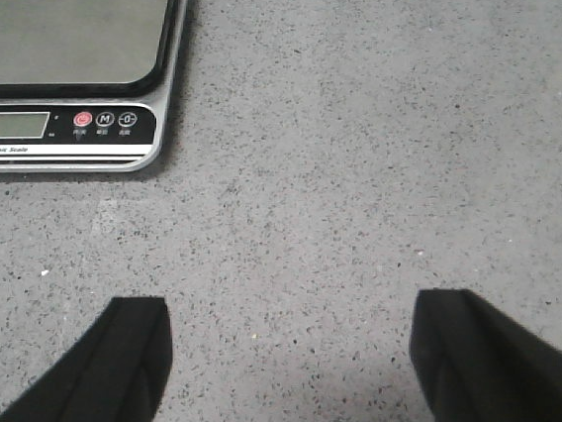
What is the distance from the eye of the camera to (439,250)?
0.290 meters

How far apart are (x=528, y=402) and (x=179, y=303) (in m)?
0.225

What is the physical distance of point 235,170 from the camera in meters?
0.323

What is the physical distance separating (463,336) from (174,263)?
0.222 metres

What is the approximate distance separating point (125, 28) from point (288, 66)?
12.1cm

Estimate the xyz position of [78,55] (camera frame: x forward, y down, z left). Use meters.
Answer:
(0.331, -0.106, 0.138)

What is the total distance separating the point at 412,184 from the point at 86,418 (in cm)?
27.1

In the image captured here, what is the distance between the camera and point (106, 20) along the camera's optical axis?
1.142 ft

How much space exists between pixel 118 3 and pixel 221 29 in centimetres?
8.0

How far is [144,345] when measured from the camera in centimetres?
8.9

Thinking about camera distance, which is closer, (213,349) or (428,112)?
(213,349)

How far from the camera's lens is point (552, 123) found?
1.099 ft

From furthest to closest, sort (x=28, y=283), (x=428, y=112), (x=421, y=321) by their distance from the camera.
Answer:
(x=428, y=112)
(x=28, y=283)
(x=421, y=321)

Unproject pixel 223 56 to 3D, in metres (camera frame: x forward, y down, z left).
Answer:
(0.378, -0.120, 0.045)

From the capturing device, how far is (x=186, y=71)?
1.213ft

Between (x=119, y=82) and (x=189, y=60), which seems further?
(x=189, y=60)

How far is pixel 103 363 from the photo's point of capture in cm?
8.4

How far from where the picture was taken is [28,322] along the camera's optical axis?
27.5cm

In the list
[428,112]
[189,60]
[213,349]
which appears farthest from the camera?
[189,60]

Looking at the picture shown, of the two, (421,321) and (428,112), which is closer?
(421,321)

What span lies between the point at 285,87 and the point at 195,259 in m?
0.149

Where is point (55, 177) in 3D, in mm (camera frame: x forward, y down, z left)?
(324, -22, 149)

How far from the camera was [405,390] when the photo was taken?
251 mm
